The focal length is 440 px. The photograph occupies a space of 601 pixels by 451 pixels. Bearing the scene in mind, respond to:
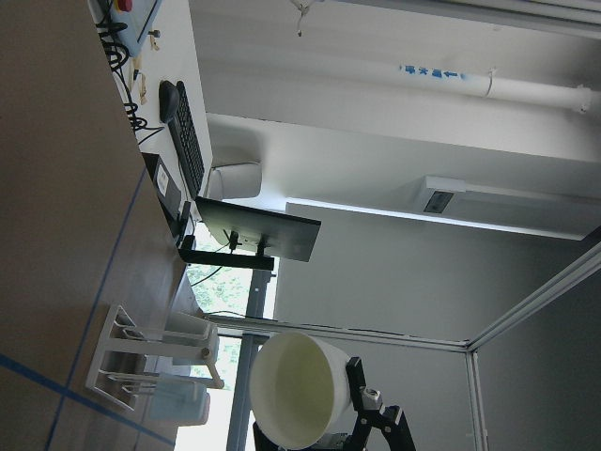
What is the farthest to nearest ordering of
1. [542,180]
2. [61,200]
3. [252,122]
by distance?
[542,180] → [252,122] → [61,200]

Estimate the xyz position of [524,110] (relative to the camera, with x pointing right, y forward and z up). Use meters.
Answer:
(1.299, 2.536, 0.684)

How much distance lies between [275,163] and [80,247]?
217.0 cm

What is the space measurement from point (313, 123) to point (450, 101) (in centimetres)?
81.6

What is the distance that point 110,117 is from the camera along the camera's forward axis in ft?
2.081

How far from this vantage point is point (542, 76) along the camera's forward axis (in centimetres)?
275.7

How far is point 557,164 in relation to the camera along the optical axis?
2472 mm

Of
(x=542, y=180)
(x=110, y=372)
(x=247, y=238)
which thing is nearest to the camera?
(x=110, y=372)

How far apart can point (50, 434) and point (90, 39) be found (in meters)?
0.513

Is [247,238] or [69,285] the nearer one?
[69,285]

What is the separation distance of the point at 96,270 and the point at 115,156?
17.4 cm

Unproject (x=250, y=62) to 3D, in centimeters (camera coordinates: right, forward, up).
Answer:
(-29.1, 250.9, 95.1)

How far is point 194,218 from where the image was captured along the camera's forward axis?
1.619 m

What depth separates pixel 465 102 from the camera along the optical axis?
252.5 cm

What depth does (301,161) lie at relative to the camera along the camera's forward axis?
267.1 cm

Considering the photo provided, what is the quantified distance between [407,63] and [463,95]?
419 mm

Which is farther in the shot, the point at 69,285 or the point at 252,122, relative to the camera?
the point at 252,122

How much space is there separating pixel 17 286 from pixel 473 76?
251.3 centimetres

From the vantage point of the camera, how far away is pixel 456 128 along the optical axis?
96.40 inches

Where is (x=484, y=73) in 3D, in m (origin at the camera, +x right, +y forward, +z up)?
(1.147, 2.734, 0.967)

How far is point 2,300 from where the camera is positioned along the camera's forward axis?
1.458 ft

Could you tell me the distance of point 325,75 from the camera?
2.521m

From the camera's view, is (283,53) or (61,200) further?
(283,53)
